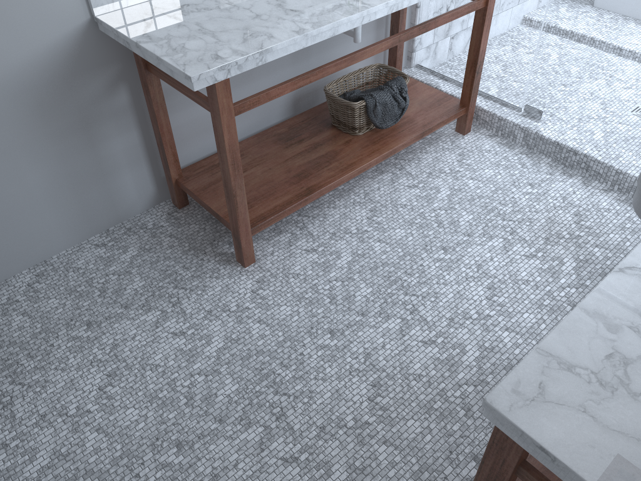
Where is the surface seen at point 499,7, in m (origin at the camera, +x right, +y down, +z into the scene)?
(1.64, -2.13, 5.09)

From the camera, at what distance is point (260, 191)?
7.66ft

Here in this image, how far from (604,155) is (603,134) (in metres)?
1.69

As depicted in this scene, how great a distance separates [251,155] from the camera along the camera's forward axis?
2.54 meters

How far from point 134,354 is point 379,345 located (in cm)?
86

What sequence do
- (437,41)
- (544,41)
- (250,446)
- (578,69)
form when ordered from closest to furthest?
(250,446) < (578,69) < (544,41) < (437,41)

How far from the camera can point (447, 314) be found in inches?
80.6

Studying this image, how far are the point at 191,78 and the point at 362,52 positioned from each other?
0.76 m

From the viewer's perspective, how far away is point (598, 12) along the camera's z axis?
16.1ft

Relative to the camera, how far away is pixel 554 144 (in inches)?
106

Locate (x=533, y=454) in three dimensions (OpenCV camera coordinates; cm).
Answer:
(35, 35, 91)

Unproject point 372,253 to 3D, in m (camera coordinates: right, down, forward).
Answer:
(0.21, 0.05, 2.29)

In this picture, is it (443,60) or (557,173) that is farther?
(443,60)

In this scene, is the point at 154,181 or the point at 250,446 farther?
the point at 154,181

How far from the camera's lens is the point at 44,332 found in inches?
79.5

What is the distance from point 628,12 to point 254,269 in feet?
14.3

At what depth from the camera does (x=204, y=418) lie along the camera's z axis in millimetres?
1761

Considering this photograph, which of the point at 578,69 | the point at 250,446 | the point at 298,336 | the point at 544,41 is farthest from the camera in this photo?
the point at 544,41

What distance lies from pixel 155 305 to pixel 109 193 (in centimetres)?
57

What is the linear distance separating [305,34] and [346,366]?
1102mm

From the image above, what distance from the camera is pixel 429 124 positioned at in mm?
2691

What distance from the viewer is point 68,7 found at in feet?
6.13

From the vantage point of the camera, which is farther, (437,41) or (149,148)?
(437,41)
